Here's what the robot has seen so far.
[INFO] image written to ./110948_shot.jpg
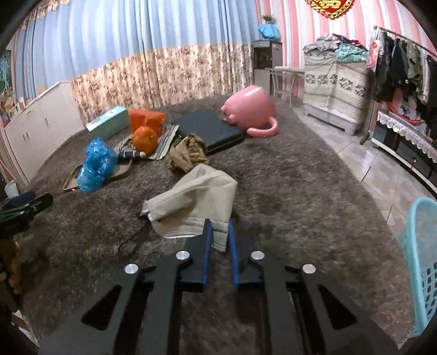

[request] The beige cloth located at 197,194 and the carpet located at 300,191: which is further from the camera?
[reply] the carpet
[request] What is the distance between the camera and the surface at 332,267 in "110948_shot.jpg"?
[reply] ~3.8 in
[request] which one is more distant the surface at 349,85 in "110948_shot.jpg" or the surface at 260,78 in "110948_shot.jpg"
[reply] the surface at 260,78 in "110948_shot.jpg"
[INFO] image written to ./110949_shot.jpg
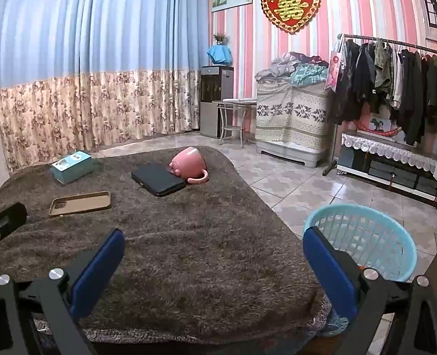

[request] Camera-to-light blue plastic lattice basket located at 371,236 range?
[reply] ~16.2 in
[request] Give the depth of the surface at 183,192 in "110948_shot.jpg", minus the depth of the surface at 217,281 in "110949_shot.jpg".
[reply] -5.2 in
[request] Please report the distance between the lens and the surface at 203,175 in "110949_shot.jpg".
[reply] ~21.5 in
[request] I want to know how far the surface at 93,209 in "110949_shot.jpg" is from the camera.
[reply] ~15.5 in
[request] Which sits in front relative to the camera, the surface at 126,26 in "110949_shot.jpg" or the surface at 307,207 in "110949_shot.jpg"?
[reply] the surface at 307,207 in "110949_shot.jpg"
